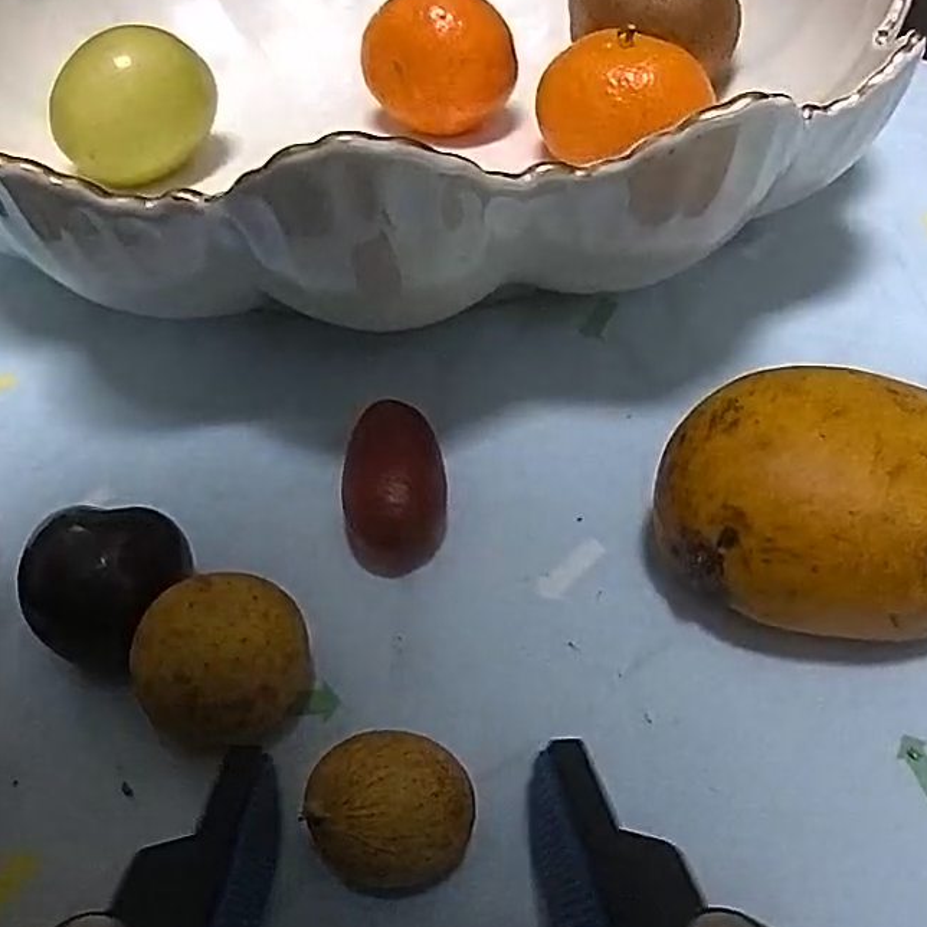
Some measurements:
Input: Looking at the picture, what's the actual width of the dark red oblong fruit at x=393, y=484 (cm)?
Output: 1.9
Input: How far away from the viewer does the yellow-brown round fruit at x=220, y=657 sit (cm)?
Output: 12.4
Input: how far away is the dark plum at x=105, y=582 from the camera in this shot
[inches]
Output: 5.3
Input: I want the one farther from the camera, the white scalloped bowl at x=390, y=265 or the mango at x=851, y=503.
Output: white scalloped bowl
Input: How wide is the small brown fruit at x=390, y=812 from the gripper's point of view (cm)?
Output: 2.3
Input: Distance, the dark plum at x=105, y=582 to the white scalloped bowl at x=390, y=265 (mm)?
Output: 69
